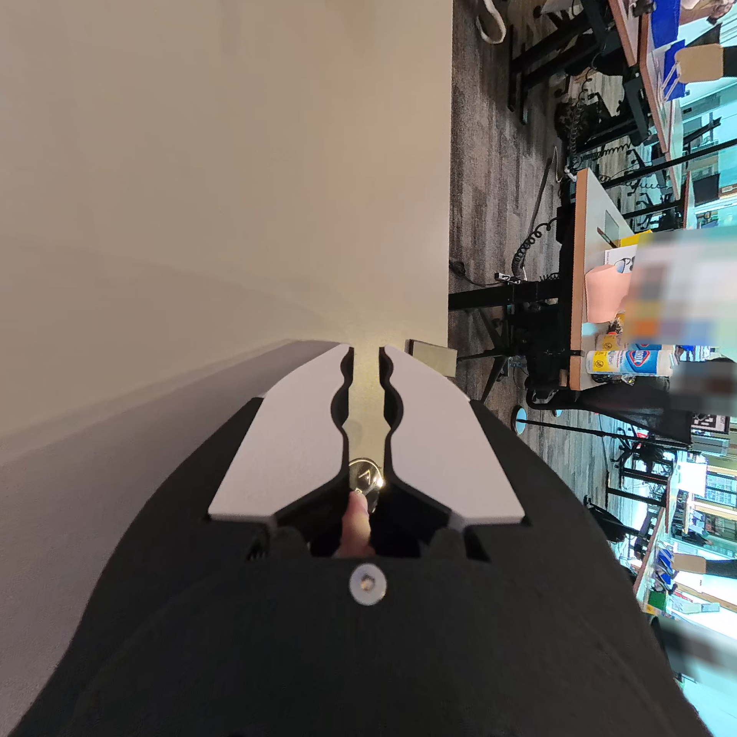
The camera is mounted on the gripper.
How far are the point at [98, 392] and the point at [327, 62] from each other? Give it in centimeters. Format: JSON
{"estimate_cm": 16.3}

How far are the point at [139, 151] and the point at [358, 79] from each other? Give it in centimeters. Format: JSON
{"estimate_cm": 11.2}

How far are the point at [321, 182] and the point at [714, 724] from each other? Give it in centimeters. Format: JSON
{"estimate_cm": 567.6}

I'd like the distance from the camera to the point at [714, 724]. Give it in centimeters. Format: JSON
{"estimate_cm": 300.6}

